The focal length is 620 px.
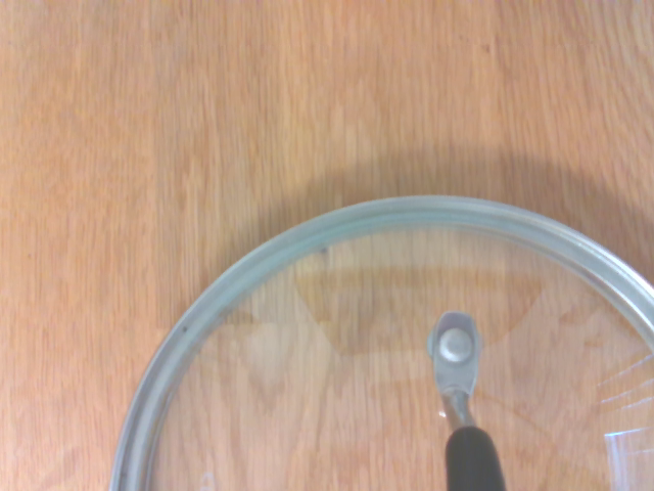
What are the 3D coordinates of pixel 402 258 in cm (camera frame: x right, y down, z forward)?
(2.2, 0.6, 18.4)

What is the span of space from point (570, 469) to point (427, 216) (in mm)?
85

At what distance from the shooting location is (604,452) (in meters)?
0.183

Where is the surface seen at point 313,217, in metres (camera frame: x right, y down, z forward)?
(-0.005, -0.007, 0.186)

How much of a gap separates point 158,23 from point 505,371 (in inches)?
5.77

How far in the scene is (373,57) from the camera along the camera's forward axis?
18.8 cm

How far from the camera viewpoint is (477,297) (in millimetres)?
184

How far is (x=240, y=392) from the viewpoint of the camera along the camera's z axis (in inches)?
7.16

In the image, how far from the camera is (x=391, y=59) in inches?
7.41

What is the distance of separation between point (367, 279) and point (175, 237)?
0.192ft

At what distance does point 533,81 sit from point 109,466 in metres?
0.170

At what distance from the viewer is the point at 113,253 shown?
185 millimetres

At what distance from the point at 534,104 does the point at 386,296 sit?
73 mm

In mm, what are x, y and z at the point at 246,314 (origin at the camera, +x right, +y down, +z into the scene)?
(-24, 22, 183)

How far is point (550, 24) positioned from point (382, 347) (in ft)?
0.360

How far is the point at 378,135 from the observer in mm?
187

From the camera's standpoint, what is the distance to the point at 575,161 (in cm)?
18.8

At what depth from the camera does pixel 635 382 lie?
0.184 m
